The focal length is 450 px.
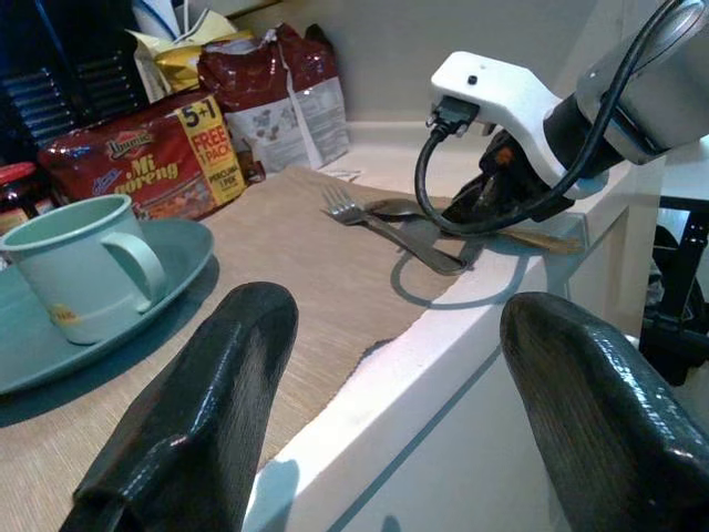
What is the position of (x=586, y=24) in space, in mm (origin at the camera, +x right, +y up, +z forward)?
(193, 203, 373)

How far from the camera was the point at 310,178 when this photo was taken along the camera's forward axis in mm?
510

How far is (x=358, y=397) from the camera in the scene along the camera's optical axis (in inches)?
8.95

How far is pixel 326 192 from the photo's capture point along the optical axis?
0.486 metres

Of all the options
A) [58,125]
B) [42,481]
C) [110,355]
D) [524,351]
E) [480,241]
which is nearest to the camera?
[524,351]

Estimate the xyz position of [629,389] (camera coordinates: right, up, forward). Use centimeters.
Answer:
(3.9, -1.7, 6.3)

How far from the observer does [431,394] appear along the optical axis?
24.5 centimetres

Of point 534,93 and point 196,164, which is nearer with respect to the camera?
point 534,93

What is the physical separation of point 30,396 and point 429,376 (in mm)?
245

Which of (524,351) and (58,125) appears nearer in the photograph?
(524,351)

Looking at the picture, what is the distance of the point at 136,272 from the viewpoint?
287 millimetres

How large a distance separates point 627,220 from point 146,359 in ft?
1.431

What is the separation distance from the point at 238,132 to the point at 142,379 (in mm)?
346

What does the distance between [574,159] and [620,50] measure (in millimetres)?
56

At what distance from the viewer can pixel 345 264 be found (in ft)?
1.137

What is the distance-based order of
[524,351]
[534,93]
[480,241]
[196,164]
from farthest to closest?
[196,164], [480,241], [534,93], [524,351]

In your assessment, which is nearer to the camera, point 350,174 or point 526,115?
point 526,115

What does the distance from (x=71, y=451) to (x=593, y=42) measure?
1.551 feet

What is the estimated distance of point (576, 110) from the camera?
0.788 ft

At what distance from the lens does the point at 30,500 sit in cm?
21.0

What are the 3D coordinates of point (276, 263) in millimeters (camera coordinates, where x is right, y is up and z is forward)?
(-66, 3, 370)

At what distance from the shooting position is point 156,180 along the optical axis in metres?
0.472

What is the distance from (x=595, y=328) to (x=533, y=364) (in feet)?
0.060
